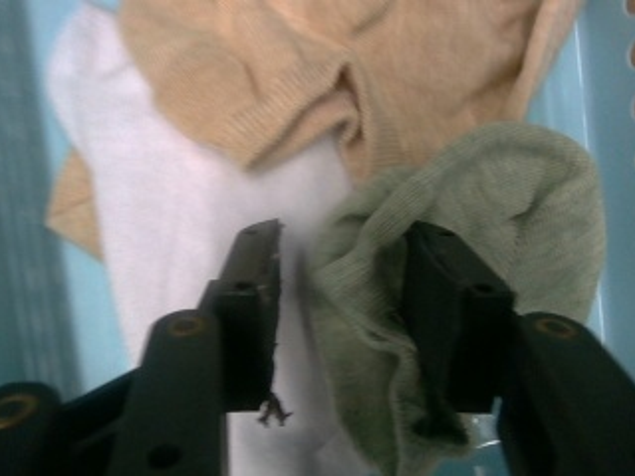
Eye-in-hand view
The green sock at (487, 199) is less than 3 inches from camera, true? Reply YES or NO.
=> NO
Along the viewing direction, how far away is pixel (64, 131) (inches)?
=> approx. 5 inches
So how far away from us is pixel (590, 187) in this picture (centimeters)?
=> approx. 10 centimeters
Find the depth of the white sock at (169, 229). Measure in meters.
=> approx. 0.11 meters
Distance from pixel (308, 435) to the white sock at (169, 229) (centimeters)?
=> approx. 7 centimeters
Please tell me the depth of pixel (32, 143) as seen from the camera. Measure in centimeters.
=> approx. 13 centimeters
